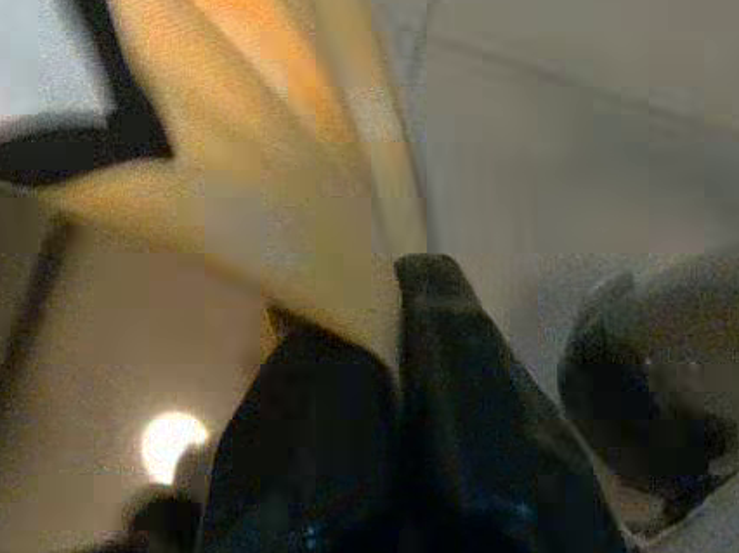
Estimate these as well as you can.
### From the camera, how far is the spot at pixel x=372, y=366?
2.8 in

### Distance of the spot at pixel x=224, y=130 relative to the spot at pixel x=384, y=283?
1.0 in

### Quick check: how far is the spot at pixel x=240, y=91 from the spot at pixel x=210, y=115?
0.2 in

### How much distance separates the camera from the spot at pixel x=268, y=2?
3.4 in

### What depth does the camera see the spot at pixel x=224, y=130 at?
3.1 in

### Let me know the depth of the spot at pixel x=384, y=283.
2.9 in

